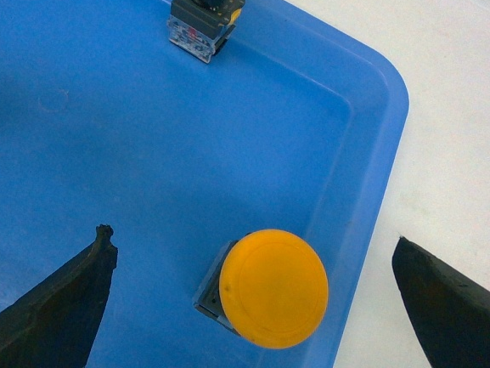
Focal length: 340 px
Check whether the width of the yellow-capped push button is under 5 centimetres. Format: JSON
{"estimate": true}
